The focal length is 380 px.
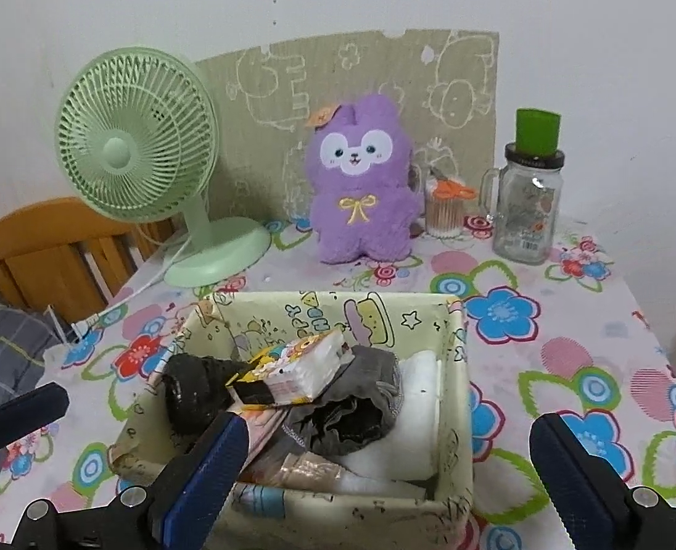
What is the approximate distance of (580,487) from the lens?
6.4 cm

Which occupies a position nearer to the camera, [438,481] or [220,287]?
[438,481]

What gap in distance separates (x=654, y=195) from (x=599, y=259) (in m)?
0.206

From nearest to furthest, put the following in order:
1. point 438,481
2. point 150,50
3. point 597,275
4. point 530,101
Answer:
point 438,481
point 150,50
point 597,275
point 530,101

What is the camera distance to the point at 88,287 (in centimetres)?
78.1

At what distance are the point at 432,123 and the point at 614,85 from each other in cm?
28.4

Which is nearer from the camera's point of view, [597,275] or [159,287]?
[597,275]

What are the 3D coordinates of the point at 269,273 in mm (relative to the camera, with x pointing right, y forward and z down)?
(-89, 490, -3)

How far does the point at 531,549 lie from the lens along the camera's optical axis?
0.172 metres

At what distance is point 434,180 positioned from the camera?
0.494 m

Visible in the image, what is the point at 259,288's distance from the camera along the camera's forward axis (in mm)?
463

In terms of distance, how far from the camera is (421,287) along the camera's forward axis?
419 millimetres

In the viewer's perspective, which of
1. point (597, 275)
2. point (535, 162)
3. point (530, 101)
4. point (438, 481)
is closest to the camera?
point (438, 481)

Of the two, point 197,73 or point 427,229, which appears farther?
point 427,229

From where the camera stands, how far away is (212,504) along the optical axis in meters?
0.080

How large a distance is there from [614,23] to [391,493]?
61.5 cm

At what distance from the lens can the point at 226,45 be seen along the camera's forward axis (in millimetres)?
477

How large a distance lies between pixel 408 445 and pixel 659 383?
26.2 centimetres

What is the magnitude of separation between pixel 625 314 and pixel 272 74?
0.557 m

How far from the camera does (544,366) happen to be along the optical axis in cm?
29.7

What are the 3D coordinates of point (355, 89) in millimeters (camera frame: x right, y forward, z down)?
(18, 490, -261)

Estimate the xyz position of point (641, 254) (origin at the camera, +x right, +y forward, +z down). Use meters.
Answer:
(0.528, 0.514, -0.051)

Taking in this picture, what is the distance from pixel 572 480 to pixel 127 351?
1.503ft
